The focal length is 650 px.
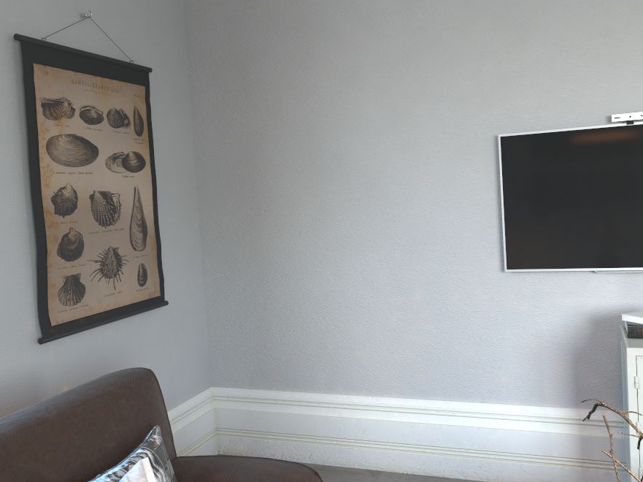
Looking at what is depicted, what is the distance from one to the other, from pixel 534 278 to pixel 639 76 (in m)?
0.95

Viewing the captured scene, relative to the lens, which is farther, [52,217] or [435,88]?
[435,88]

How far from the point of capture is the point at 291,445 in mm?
3350

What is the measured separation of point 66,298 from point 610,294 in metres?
2.24

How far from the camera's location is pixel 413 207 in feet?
9.97

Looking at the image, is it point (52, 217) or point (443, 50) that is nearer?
point (52, 217)

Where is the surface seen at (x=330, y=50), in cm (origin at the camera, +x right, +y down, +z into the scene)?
(5, -92, 312)

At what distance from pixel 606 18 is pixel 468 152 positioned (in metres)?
0.78

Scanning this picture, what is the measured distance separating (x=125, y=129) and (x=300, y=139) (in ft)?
2.75

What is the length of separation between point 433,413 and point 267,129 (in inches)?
63.5

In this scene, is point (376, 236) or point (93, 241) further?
point (376, 236)

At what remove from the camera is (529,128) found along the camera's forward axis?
282 centimetres

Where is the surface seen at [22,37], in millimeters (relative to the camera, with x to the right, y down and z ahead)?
(-1087, -738, 2341)

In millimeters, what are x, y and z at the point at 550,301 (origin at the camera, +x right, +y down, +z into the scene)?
(1009, 265, 2850)

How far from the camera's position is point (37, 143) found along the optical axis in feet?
7.90

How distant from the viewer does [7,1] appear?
2.35 meters

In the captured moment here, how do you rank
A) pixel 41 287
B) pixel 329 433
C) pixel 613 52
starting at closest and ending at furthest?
pixel 41 287
pixel 613 52
pixel 329 433

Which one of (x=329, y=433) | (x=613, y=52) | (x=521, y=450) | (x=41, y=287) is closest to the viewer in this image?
(x=41, y=287)

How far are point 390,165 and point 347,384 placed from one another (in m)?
1.11

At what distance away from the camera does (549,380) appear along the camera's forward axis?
2.88 metres

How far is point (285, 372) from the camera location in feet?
11.1

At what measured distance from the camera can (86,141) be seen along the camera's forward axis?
2647mm

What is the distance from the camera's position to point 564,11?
8.92ft
